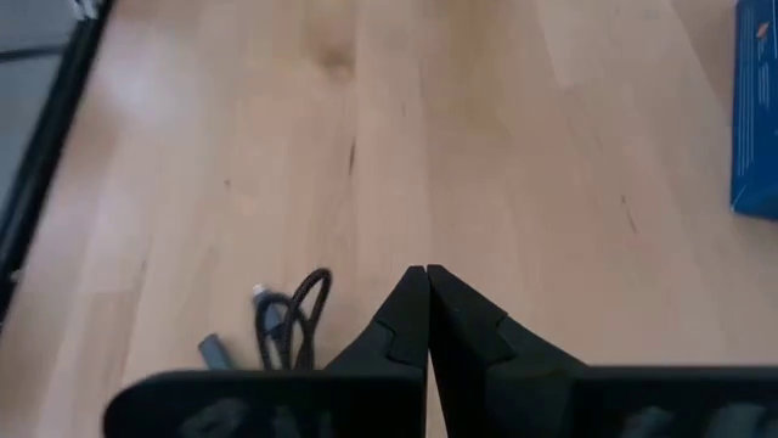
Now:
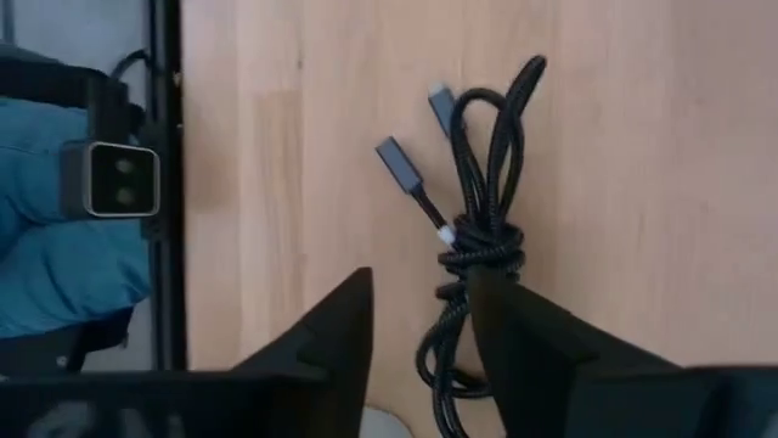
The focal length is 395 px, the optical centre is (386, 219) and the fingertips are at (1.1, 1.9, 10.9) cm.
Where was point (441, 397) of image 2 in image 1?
out of view
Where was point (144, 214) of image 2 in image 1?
out of view
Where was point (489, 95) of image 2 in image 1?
[282, 300]
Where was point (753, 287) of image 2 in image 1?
out of view
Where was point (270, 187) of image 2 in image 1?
[83, 390]
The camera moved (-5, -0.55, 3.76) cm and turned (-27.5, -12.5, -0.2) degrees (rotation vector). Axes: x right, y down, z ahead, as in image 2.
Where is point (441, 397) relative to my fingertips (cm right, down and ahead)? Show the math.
Match in image 1: out of view, so can't triangulate
Estimated depth ≈ 19.5 cm
Right of the camera = (x - centre x) * depth / focal length = (441 - 386) * 19.5 / 395 = 2.7 cm
Down from the camera = (y - centre y) * depth / focal length = (397 - 219) * 19.5 / 395 = 8.8 cm
From the fingertips = (right, down, depth) - fingertips = (2.7, 8.8, 19.5) - (1.1, 1.9, 10.9) = (1.6, 6.9, 8.6) cm
Would closing now pinch that exact spot? no
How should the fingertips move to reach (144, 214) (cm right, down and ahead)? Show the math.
Match in image 1: out of view, so can't triangulate
Estimated depth ≈ 24.7 cm
Right of the camera ≈ -15.4 cm
Down from the camera ≈ -0.3 cm
From the fingertips = (right, down, depth) - fingertips = (-15.4, -0.3, 24.7) - (1.1, 1.9, 10.9) = (-16.5, -2.2, 13.8) cm
Would closing now pinch that exact spot? no
